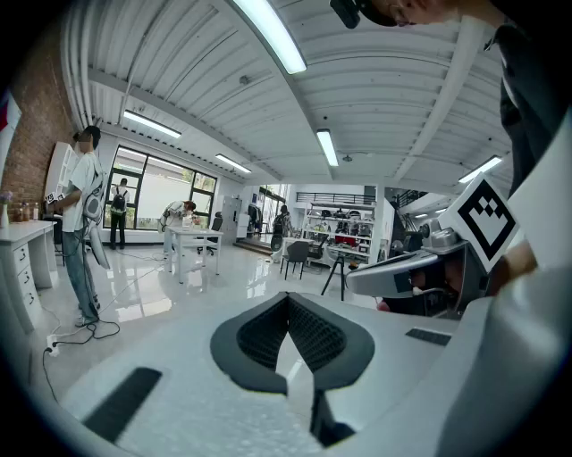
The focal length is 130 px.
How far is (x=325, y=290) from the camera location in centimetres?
223.3

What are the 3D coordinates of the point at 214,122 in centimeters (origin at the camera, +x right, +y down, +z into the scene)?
(-137.6, -203.3, 207.7)

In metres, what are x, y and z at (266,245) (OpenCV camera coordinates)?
(-0.692, 0.695, 4.949)

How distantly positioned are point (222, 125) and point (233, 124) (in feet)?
0.846

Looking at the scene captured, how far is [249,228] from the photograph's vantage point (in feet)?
18.829

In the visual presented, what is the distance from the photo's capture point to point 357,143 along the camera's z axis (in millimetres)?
2292

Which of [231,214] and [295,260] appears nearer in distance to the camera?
[295,260]

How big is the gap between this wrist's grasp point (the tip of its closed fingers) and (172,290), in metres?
2.156

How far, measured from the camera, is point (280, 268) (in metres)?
3.242

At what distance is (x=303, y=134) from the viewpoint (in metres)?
2.323

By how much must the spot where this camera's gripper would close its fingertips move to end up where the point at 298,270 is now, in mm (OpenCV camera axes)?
(325, 1048, 3112)

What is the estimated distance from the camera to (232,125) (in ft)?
7.189

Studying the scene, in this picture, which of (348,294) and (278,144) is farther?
(278,144)

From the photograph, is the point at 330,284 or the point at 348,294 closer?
the point at 348,294

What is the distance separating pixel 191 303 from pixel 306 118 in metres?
2.881

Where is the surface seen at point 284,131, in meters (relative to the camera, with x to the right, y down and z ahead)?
(-0.015, -1.857, 2.323)

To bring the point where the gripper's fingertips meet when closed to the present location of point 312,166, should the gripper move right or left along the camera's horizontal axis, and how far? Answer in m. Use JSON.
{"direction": "right", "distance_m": 0.788}

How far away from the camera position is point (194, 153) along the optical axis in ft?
11.173

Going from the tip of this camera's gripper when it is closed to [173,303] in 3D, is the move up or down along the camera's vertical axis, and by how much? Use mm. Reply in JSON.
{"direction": "down", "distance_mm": 847}

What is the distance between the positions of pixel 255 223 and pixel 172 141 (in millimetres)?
4113

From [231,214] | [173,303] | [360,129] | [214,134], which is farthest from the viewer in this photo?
[231,214]

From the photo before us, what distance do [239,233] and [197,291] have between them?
3.980 metres

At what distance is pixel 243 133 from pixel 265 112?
83.9 cm

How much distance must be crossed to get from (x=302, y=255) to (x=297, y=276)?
64.3 cm

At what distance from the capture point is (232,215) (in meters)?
5.062

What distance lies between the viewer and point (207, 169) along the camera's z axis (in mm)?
4290

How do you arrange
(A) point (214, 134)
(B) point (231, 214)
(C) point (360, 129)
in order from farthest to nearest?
(B) point (231, 214) → (A) point (214, 134) → (C) point (360, 129)
